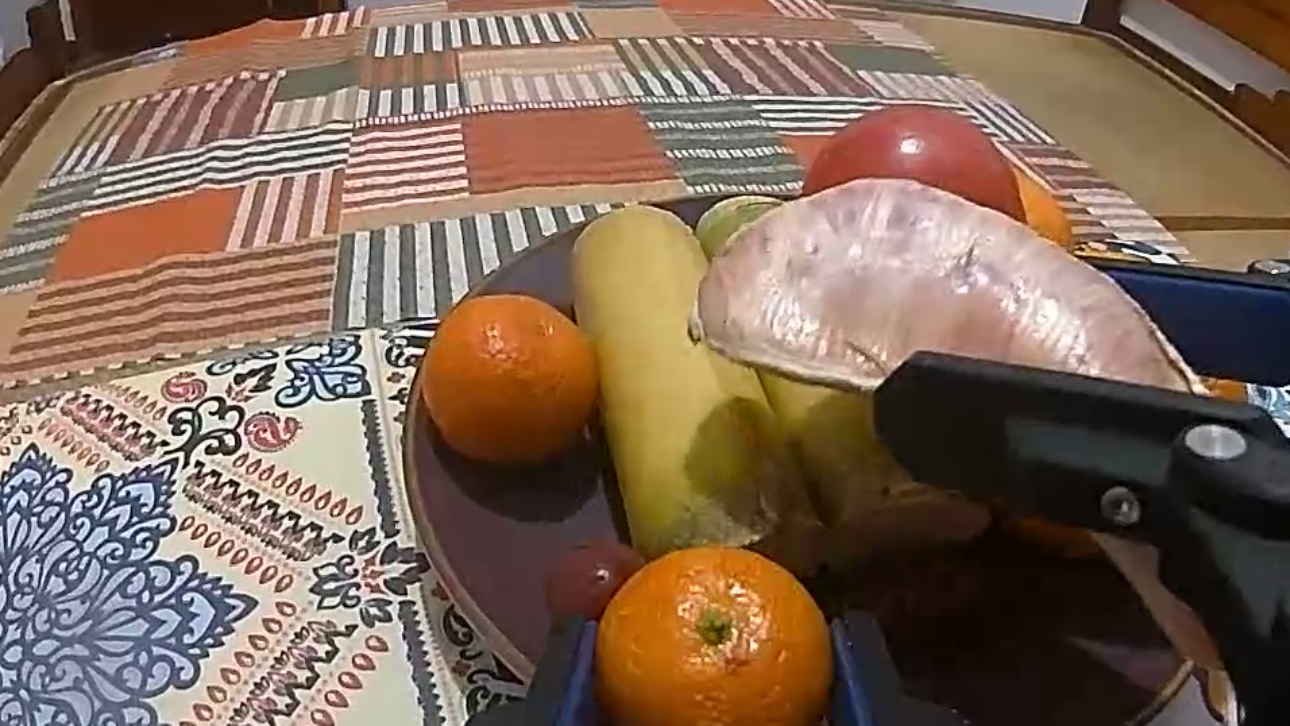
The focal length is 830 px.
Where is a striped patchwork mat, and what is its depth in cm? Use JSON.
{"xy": [503, 153], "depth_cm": 70.6}
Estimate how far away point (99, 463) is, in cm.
18.3
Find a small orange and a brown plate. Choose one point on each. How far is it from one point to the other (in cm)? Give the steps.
Small orange: at (715, 661), depth ≈ 10.3 cm
Brown plate: at (1057, 706), depth ≈ 14.0 cm
Gap across the image ≈ 6.7 cm
Depth gap = 14.0 - 10.3 = 3.7 cm
Total distance = √(gap across the image² + depth gap²) = √(6.7² + 3.7²) = 7.7 cm
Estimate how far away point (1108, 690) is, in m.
0.14
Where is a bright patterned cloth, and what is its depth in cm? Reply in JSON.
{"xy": [31, 611], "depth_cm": 14.6}
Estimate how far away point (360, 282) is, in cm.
55.0
